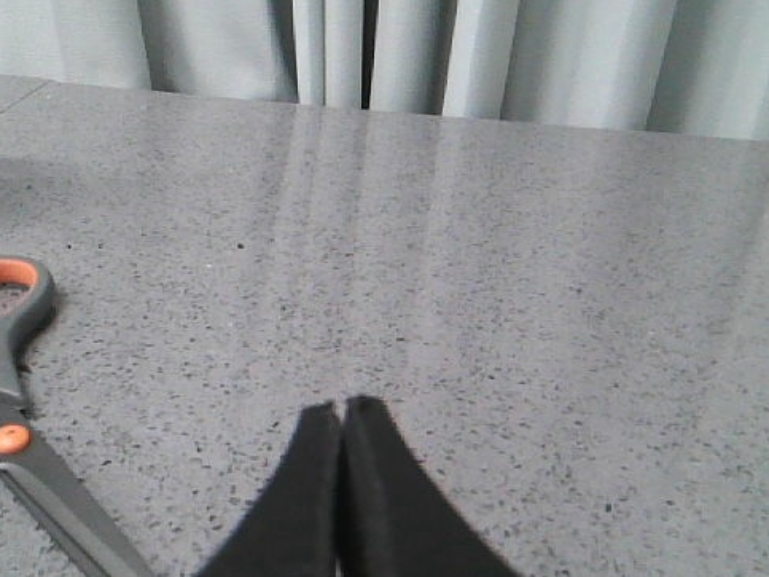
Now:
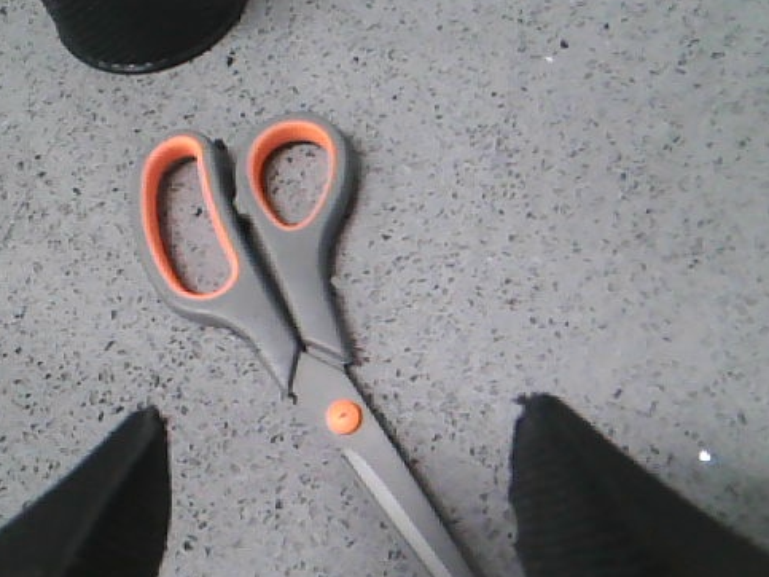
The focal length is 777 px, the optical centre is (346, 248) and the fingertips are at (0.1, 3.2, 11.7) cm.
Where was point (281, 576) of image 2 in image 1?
out of view
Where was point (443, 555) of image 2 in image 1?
[97, 529]
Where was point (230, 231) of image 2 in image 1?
out of view
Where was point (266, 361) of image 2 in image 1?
out of view
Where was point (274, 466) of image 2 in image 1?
out of view
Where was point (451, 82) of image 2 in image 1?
[149, 260]
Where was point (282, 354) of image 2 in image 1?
out of view
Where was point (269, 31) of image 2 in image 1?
out of view
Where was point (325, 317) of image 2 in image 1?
[7, 371]
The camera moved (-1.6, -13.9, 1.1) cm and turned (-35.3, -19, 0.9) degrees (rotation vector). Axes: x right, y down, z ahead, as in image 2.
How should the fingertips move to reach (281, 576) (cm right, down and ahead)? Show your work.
Same point in image 1: out of view, so can't triangulate
Depth ≈ 21.1 cm
Right of the camera = (x - centre x) * depth / focal length = (281 - 346) * 21.1 / 777 = -1.8 cm
Down from the camera = (y - centre y) * depth / focal length = (576 - 248) * 21.1 / 777 = 8.9 cm
Offset = (right, down, depth) - fingertips = (-1.8, 8.9, 21.1) - (0.1, 3.2, 11.7) = (-1.9, 5.7, 9.4) cm
Between the fingers? no
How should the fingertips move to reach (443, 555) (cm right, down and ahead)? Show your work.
Same point in image 1: (97, 529)
Lens distortion: small
Corrected for the turn = (97, 529) rotated by (35.3, 19, -0.9) degrees = (373, 29)
Shift in y = 29 - 555 = -526 px
Pixels from centre = 29 - 248 = -219 px
Depth = (focal length * move down - pixels from centre * move ahead) / shift = (777 * (-13.9) - (-219) * 1.1) / (-526) = (-10800.3 - (-240.9)) / (-526) = -10559.4 / (-526) = 20.1 cm
Right of the camera = (x - centre x) * depth / focal length = (443 - 346) * 20.1 / 777 = 2.5 cm
Down from the camera = (y - centre y) * depth / focal length = (555 - 248) * 20.1 / 777 = 7.9 cm
Offset = (right, down, depth) - fingertips = (2.5, 7.9, 20.1) - (0.1, 3.2, 11.7) = (2.4, 4.7, 8.4) cm
Between the fingers? no
